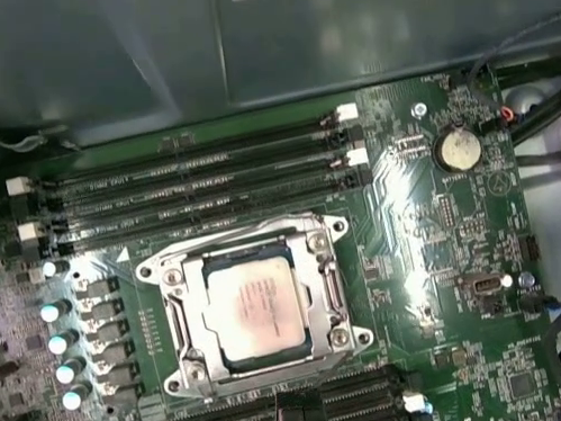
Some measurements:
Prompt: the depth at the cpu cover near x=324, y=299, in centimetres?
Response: 20.8

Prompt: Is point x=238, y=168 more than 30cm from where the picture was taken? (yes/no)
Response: No

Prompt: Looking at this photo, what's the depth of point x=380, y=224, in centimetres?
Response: 21.9

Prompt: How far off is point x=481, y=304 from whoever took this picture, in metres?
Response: 0.222

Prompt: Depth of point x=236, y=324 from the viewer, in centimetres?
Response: 20.3

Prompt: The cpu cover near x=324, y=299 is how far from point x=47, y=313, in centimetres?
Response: 12.6

